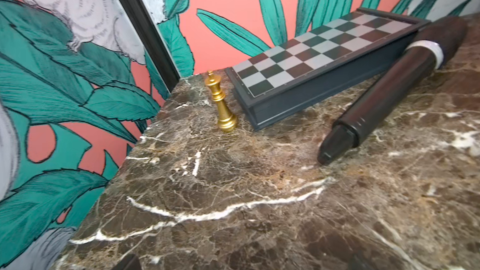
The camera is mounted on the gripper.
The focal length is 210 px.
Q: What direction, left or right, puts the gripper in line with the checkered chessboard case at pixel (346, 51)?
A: With respect to the fingers, the checkered chessboard case is located on the right.
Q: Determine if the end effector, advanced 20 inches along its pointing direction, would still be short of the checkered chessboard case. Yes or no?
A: No
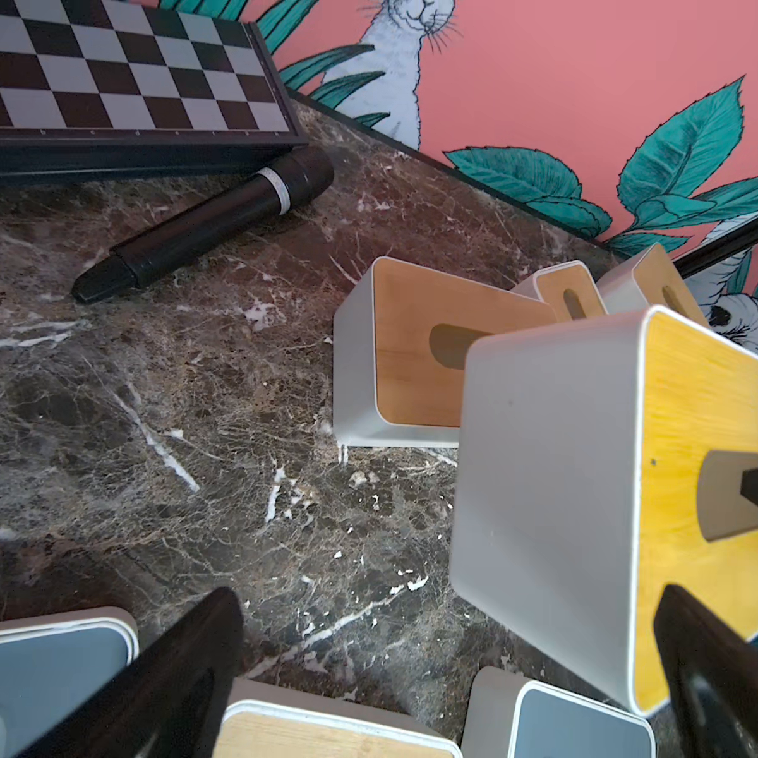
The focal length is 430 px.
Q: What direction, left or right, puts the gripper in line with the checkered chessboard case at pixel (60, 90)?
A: With respect to the fingers, the checkered chessboard case is located on the left.
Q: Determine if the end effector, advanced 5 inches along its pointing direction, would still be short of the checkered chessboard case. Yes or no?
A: Yes
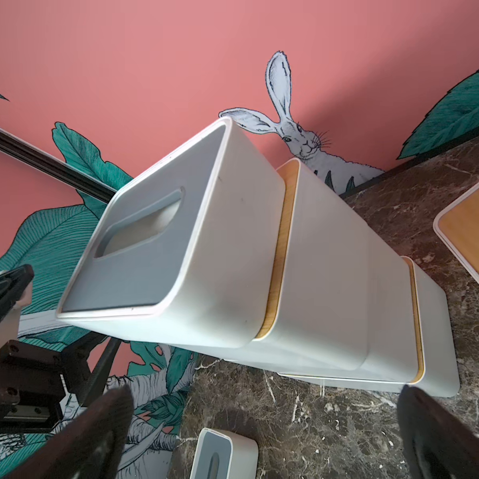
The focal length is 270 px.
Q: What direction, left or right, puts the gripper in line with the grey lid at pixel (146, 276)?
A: With respect to the fingers, the grey lid at pixel (146, 276) is located on the left.
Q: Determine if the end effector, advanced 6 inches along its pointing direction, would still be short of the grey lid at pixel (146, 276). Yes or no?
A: No
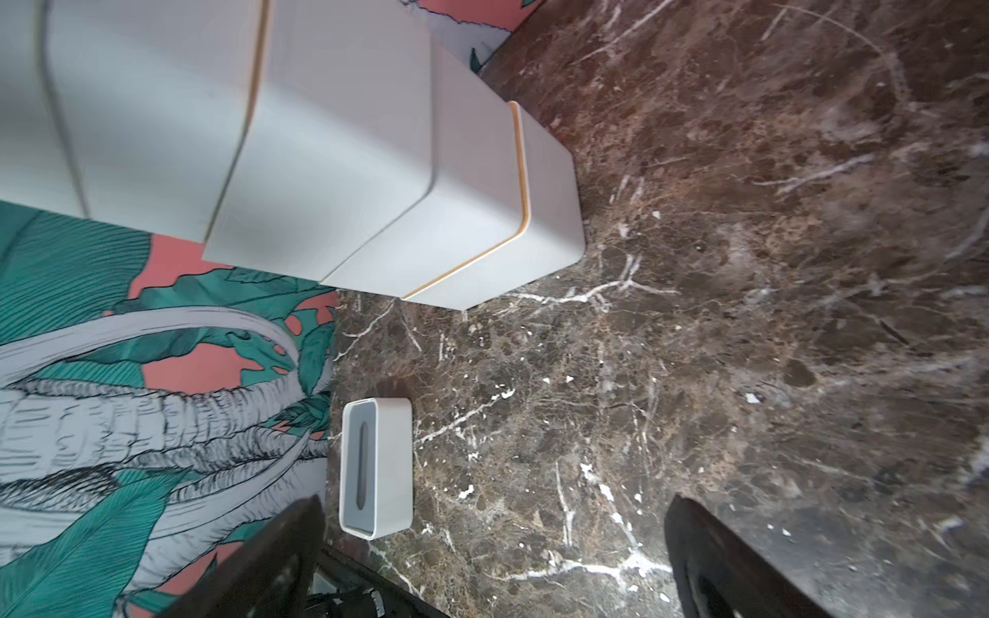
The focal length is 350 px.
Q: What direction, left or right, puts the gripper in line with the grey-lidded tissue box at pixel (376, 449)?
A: With respect to the fingers, the grey-lidded tissue box is located on the left.
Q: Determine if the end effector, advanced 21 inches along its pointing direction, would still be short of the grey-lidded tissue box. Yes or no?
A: No
